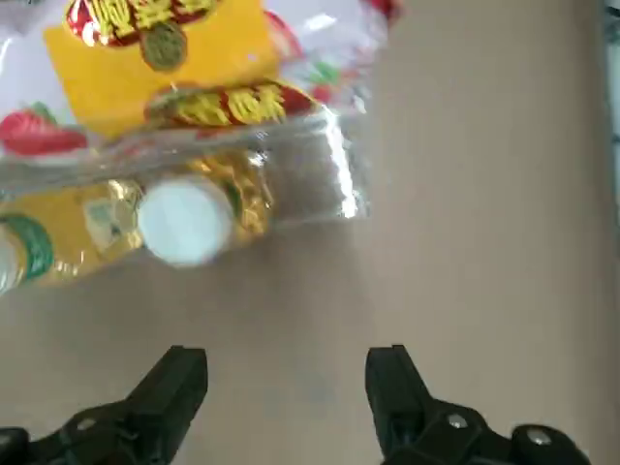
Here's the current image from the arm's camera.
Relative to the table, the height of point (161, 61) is seventeen centimetres.
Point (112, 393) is zero centimetres above the table.
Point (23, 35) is seventeen centimetres above the table.
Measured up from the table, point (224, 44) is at seventeen centimetres.
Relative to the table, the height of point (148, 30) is seventeen centimetres.
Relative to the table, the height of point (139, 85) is seventeen centimetres.
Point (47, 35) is seventeen centimetres above the table.
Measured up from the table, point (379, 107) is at zero centimetres.
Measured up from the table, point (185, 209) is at sixteen centimetres.
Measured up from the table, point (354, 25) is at seventeen centimetres.
